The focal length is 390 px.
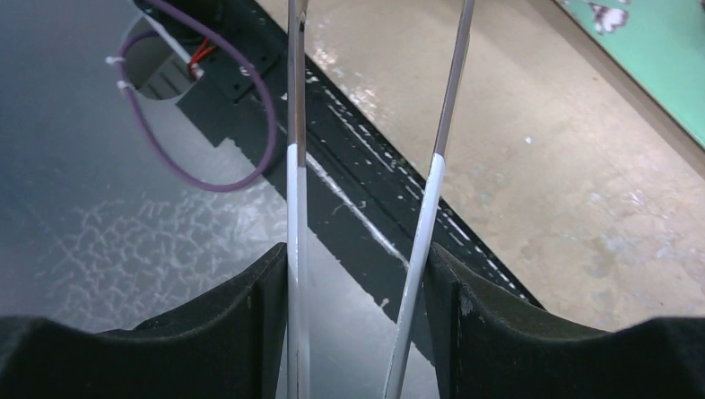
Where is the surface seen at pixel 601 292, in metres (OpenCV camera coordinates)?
(0.235, 0.088, 0.354)

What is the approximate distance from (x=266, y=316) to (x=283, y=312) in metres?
0.025

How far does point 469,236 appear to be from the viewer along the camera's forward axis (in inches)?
14.69

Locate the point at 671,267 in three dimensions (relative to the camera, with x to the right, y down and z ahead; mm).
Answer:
(295, 63, 344)

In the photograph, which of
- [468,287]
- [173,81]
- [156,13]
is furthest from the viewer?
[173,81]

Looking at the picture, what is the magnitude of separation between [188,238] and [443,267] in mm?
360

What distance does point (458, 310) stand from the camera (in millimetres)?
93

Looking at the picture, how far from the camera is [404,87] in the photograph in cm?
38.7

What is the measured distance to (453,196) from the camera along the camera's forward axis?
1.241 ft

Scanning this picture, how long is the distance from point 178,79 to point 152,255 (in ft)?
0.626

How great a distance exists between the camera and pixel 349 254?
38.5 cm

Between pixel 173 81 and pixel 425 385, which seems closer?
pixel 425 385

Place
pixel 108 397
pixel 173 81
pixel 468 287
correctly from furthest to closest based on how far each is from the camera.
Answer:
pixel 173 81 → pixel 468 287 → pixel 108 397

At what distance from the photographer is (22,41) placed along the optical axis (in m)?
0.452

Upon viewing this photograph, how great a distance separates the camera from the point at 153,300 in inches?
16.51

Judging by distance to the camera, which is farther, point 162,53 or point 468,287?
point 162,53

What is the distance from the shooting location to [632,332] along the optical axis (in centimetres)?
3.9

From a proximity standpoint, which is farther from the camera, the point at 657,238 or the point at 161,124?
the point at 161,124

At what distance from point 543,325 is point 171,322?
0.236ft

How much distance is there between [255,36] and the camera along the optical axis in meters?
0.403

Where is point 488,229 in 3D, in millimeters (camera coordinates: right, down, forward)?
(132, 30, 372)

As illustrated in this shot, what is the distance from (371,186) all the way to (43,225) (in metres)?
0.377

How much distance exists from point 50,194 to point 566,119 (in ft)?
1.819
